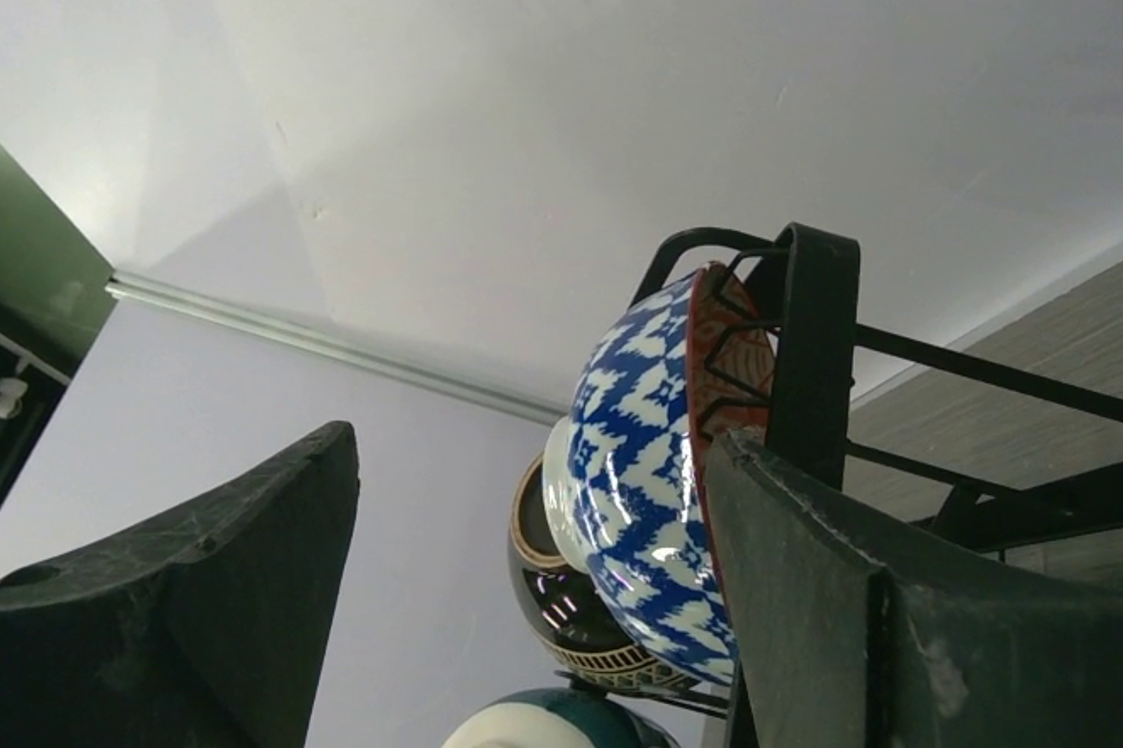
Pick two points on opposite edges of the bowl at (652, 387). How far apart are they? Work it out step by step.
Real span ≈ 8.9 cm
Opposite edges: (638, 642), (688, 275)
Span in the image = sqrt((688 - 638)^2 + (642 - 275)^2) = 370 px
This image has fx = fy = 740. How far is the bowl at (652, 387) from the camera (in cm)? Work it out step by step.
Depth = focal length * real span / span in the image = 740 * 8.9 / 370 = 17.8 cm
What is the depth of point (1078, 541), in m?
0.362
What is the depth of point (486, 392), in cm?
102.3
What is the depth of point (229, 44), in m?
0.520
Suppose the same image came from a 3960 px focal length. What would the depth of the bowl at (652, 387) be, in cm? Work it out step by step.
Depth = focal length * real span / span in the image = 3960 * 8.9 / 370 = 95.3 cm
